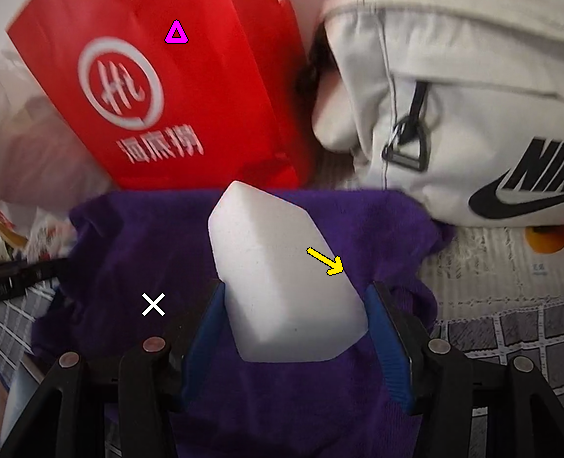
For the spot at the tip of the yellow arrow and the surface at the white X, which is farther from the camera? the surface at the white X
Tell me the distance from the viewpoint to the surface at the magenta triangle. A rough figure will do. ~15 cm
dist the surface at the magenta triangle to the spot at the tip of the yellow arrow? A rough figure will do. ~17 cm
